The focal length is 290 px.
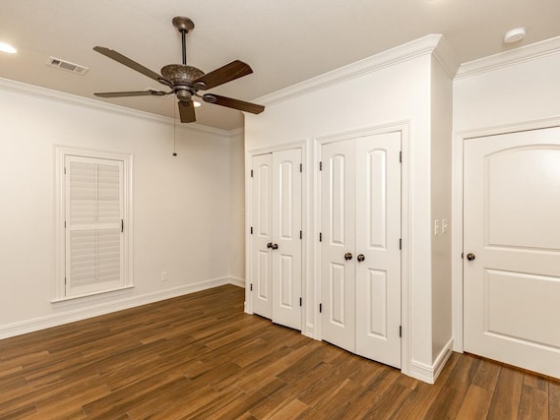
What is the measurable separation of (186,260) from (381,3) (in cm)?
415

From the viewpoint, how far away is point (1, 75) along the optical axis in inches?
118

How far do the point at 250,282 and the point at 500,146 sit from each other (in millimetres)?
3063

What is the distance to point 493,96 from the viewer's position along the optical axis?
2617mm

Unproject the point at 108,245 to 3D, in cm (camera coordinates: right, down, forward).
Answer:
(-226, 47, 388)

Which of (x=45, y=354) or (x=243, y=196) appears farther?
(x=243, y=196)

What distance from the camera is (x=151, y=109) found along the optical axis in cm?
405

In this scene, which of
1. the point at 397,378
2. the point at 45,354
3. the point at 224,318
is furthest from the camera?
the point at 224,318

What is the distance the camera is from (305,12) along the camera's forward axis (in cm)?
200

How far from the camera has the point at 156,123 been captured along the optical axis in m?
4.34

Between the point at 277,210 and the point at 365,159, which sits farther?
the point at 277,210

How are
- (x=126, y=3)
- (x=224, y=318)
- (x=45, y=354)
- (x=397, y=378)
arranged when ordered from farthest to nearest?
(x=224, y=318)
(x=45, y=354)
(x=397, y=378)
(x=126, y=3)

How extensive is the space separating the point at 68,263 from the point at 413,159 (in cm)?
398

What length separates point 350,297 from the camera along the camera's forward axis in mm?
2815

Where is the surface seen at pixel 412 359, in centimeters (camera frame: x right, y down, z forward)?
(110, 124, 242)

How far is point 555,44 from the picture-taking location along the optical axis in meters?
2.30

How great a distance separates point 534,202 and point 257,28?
266cm

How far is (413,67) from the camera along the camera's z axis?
240 cm

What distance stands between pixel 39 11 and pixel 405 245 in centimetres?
321

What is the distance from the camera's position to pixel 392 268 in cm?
255

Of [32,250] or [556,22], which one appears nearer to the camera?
[556,22]

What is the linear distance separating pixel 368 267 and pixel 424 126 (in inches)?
50.9

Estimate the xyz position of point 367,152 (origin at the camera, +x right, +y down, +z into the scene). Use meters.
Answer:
(0.80, -0.52, 2.68)
